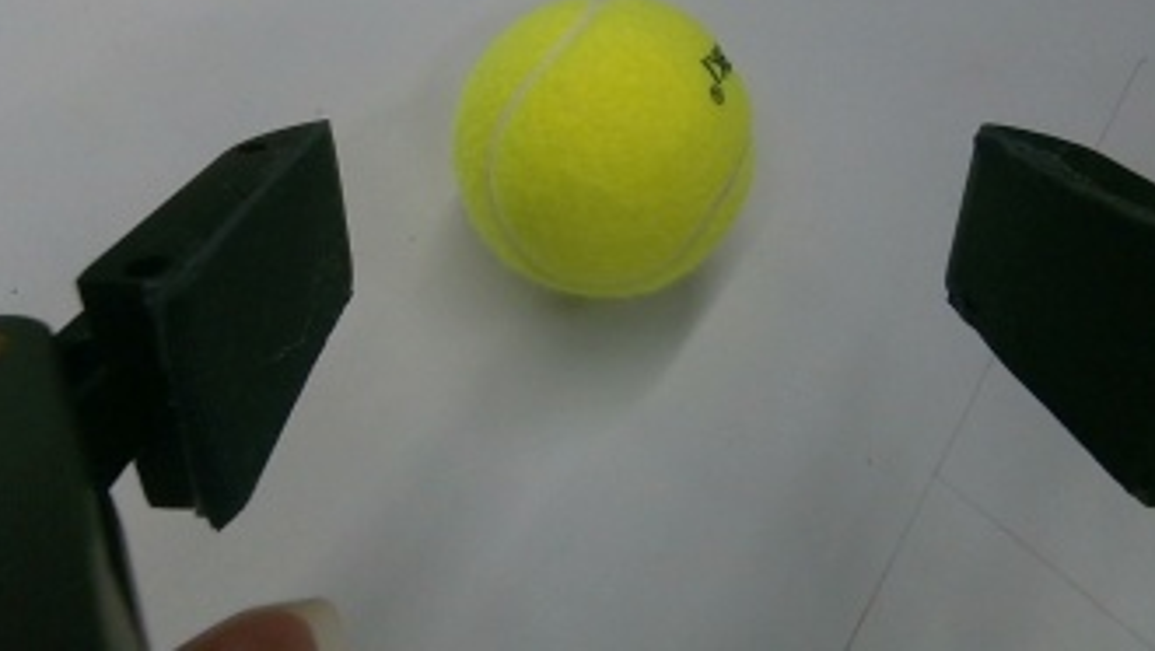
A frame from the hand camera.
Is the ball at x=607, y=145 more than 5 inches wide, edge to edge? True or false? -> false
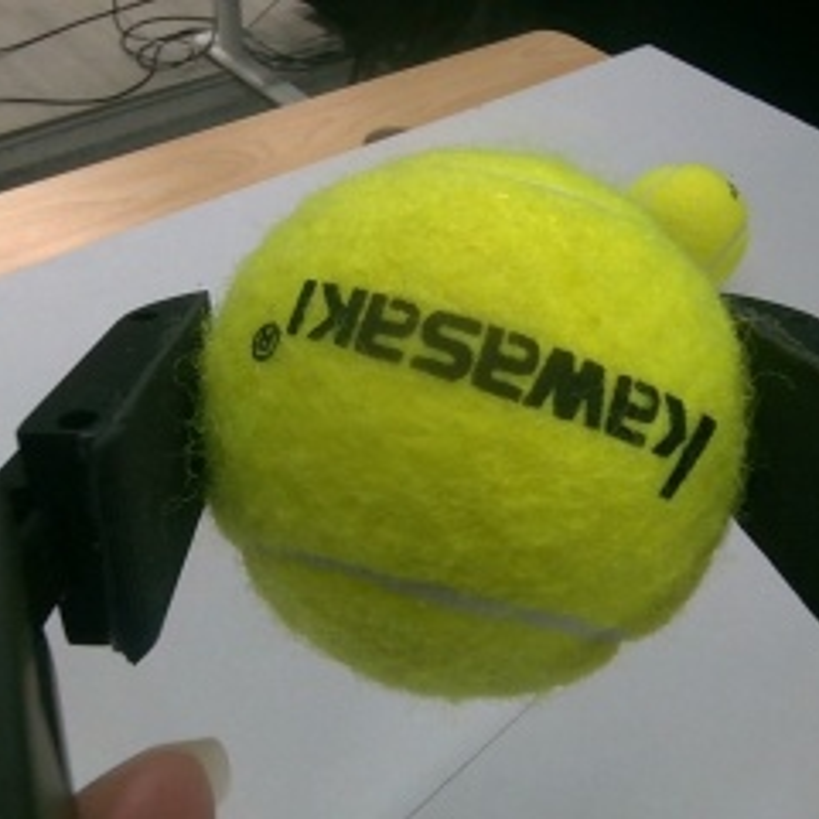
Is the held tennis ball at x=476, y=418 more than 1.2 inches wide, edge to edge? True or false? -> true
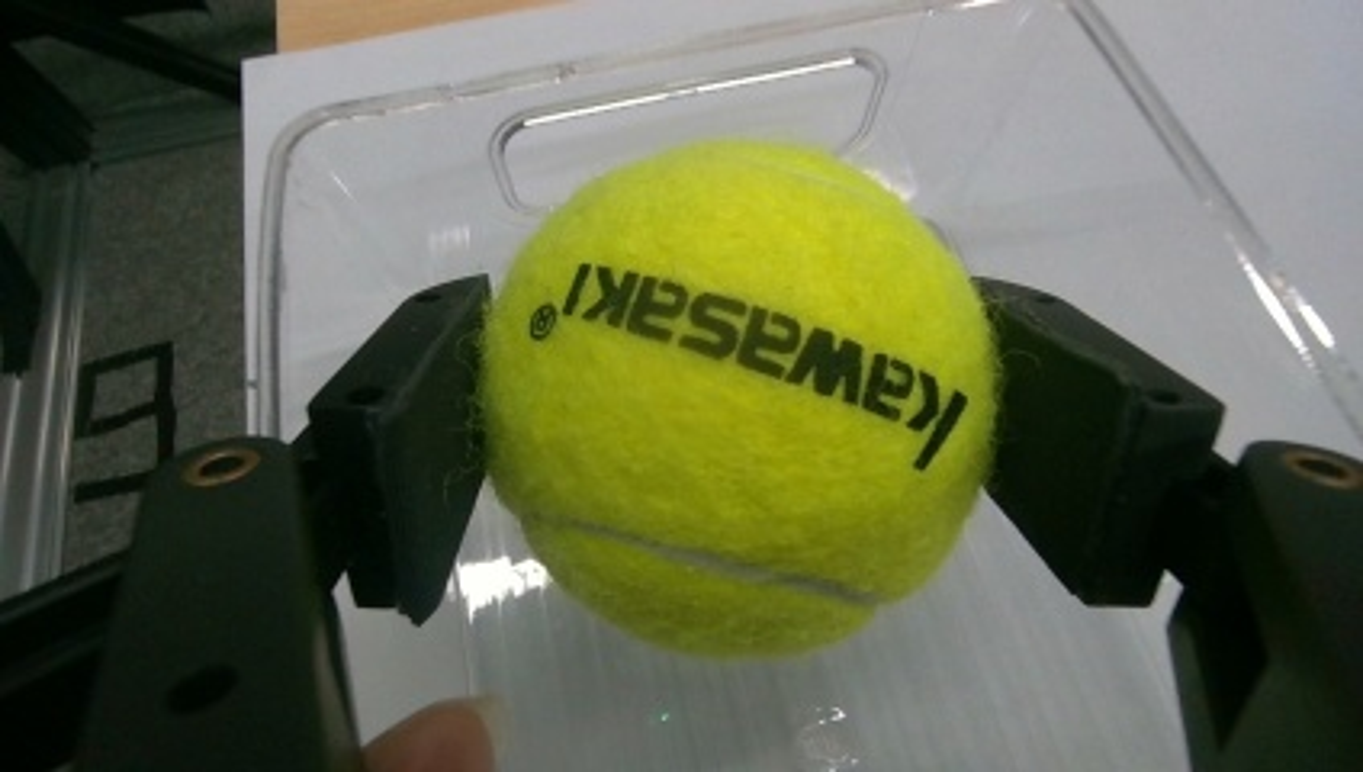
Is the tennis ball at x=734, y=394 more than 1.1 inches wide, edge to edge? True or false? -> true
